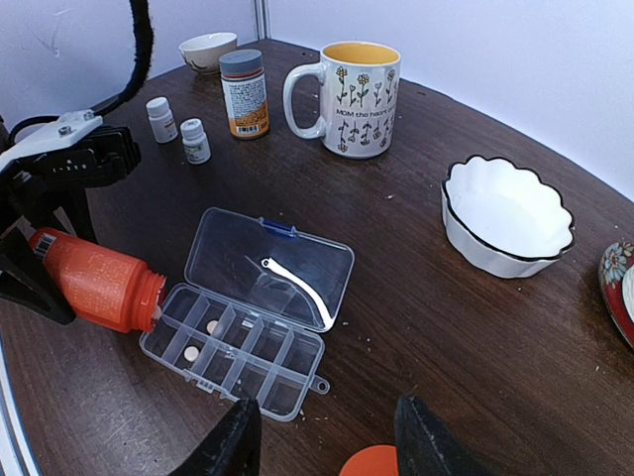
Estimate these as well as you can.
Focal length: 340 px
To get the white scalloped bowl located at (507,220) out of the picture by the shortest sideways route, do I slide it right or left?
Right.
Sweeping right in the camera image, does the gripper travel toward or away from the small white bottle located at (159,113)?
Away from.
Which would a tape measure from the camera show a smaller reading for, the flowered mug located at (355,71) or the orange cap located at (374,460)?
The orange cap.
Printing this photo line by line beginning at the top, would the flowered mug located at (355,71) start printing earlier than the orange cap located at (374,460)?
Yes.
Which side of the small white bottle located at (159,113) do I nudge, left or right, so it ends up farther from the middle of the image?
Right.
